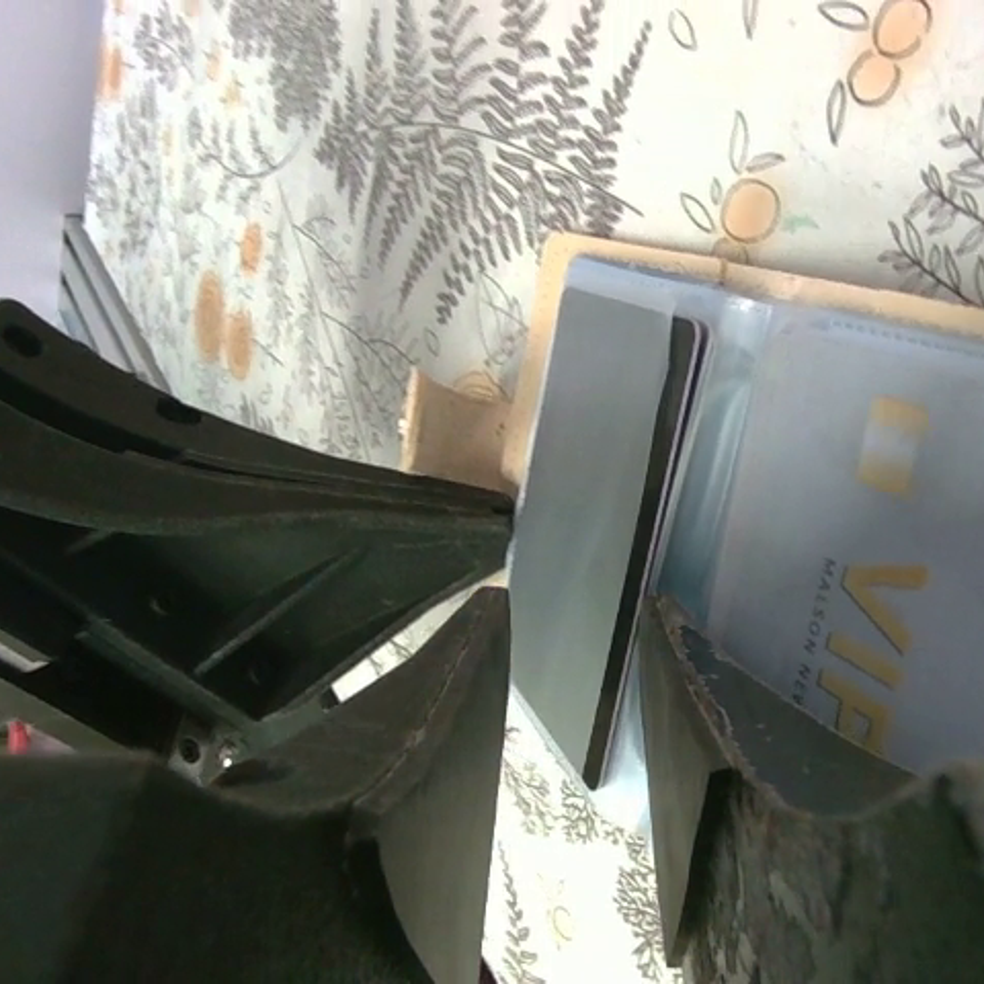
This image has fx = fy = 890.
Prompt: How far off are the gripper fingertips from the grey credit card at (591, 472)? Use cm.
Response: 3.2cm

Prompt: In which lateral direction, left or right, does the whitish card at (911, 556) sit relative to the gripper?
Response: Right

